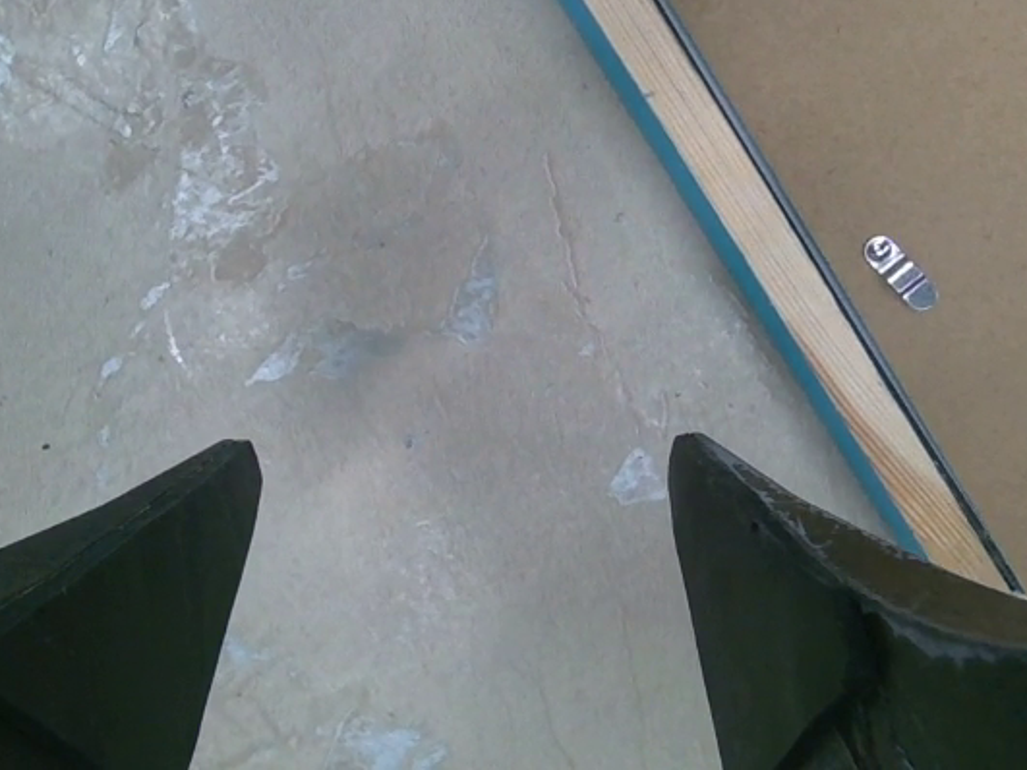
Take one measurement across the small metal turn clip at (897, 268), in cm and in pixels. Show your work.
True span ≈ 2.4 cm
Edges: (869, 238), (931, 305)
Span in the image = √((931 − 869)² + (305 − 238)²) = 91 px
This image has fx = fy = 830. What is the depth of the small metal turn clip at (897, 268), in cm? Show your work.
Distance = focal length × true span / span in the image = 830 × 2.4 / 91 = 21.9 cm
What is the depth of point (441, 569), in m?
0.24
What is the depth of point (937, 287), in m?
0.21
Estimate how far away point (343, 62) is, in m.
0.21
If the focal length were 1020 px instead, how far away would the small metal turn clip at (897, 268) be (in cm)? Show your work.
Distance = focal length × true span / span in the image = 1020 × 2.4 / 91 = 26.9 cm
